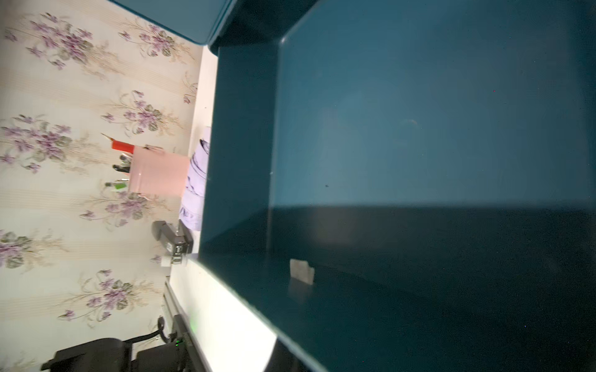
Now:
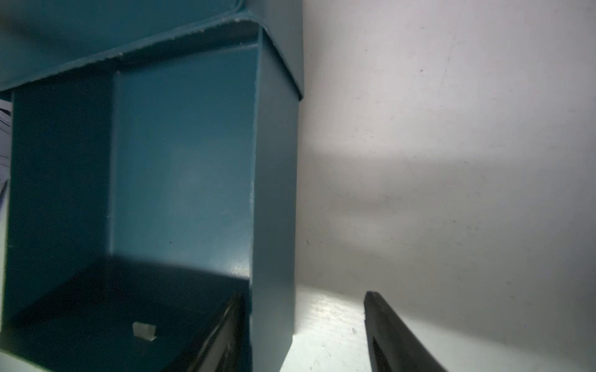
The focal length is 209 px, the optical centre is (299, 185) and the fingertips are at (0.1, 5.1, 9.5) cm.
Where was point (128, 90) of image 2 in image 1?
[288, 56]
